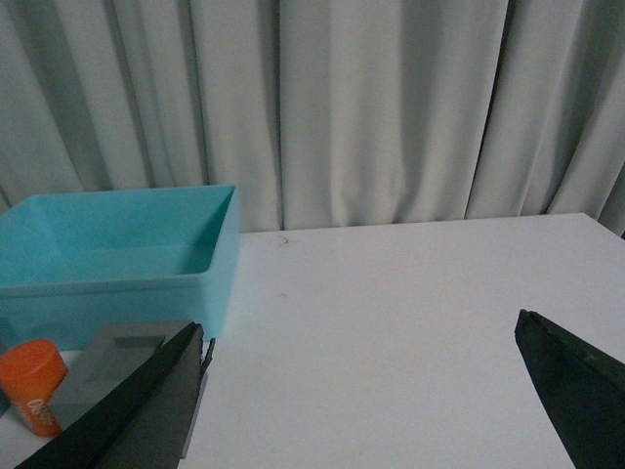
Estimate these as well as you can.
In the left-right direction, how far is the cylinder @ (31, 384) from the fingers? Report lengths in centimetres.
24.9 cm to the left

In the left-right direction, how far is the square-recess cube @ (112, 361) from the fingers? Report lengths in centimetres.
19.0 cm to the left

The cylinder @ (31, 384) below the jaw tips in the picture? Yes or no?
yes

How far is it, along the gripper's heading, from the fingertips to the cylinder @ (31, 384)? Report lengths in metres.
0.146 m

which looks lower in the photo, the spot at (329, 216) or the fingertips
the fingertips

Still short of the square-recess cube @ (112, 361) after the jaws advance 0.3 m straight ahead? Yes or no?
no

